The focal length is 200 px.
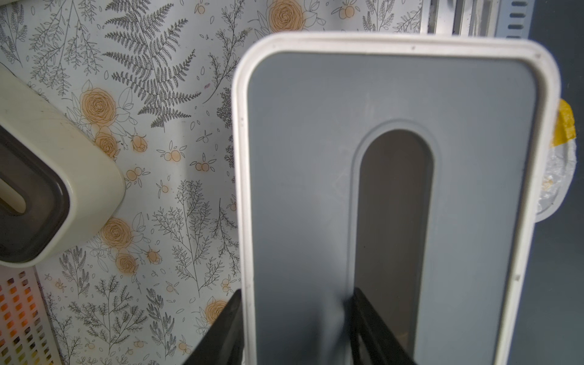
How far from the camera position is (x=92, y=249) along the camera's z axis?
0.270 metres

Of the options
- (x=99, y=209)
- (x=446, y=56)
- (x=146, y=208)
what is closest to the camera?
(x=446, y=56)

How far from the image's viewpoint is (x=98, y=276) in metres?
0.277

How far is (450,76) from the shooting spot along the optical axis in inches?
2.82

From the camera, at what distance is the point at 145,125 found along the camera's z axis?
0.244m

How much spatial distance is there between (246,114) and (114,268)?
0.333 m

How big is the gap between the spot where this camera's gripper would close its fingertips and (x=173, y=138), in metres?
0.234

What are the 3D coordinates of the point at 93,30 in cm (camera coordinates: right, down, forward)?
(-22.1, -15.5, 22.5)

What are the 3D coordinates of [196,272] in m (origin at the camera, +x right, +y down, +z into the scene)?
(-0.133, 0.117, 0.280)

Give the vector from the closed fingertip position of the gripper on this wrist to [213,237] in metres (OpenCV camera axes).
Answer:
(-0.108, 0.019, 0.176)

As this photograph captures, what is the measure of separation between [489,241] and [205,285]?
306 millimetres

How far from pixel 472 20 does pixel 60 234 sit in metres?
0.479

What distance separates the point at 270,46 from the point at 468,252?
0.103 meters

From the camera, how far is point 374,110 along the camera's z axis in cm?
7.2

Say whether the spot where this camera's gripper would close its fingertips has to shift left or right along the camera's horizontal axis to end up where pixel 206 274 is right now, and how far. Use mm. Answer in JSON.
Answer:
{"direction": "left", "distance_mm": 120}

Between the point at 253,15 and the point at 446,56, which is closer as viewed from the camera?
the point at 446,56

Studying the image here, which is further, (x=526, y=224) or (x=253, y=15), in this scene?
(x=253, y=15)

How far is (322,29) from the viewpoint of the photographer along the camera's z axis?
231 mm

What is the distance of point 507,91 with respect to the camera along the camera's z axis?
0.073 meters

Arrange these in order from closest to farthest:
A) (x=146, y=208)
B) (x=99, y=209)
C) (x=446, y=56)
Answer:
(x=446, y=56), (x=99, y=209), (x=146, y=208)

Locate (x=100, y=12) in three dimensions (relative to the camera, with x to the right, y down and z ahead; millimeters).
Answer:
(-211, -171, 222)

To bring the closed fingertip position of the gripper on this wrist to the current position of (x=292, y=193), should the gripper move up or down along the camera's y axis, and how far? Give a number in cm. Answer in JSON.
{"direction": "up", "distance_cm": 4.6}

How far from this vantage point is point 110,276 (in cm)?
27.7

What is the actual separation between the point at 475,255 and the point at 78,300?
1.444 ft

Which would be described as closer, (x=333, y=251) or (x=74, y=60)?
(x=333, y=251)

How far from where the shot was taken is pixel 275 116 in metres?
0.071

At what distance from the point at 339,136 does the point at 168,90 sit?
247mm
